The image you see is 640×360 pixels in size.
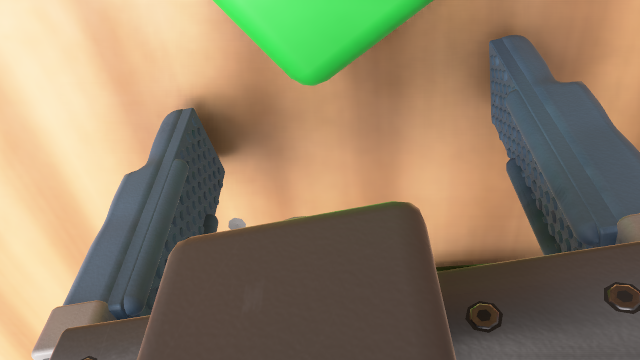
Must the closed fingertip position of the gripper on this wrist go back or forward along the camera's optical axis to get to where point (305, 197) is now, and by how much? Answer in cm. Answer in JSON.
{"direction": "forward", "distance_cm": 3.4}

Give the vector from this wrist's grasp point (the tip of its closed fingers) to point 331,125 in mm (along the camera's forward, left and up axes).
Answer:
(12, 4, -3)

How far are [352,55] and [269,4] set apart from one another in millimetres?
24

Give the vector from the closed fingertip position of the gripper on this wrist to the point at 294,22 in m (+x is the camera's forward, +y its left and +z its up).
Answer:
(-0.041, 0.014, 0.016)

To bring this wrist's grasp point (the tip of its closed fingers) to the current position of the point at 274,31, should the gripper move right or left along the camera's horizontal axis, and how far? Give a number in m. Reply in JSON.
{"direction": "left", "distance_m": 0.018}

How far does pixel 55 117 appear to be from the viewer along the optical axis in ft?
0.548

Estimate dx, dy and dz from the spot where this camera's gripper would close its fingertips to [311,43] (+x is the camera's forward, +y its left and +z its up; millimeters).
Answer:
(-37, 10, 12)

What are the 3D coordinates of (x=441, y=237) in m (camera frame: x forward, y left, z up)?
(0.206, -0.051, -0.024)

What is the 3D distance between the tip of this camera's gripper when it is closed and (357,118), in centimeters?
1.2

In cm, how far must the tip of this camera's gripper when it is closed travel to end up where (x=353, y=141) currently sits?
1.9

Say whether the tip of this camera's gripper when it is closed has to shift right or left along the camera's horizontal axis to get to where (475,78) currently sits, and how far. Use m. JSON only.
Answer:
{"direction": "right", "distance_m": 0.042}

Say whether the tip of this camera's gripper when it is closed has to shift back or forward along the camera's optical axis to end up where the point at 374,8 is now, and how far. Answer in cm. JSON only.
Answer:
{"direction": "back", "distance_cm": 4.3}

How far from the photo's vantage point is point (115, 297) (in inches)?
3.97

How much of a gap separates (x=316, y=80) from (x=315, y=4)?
2.1cm

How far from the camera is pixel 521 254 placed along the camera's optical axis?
21.3cm

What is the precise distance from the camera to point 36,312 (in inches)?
9.56

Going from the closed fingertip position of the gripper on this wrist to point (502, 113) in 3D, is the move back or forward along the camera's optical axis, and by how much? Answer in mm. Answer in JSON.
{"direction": "back", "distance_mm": 19}

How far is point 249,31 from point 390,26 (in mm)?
34

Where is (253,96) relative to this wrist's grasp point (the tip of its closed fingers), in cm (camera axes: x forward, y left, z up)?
(0.5, 2.9, 0.6)

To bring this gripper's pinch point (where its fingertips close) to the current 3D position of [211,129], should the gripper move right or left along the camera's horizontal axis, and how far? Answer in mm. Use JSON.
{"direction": "left", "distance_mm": 45}
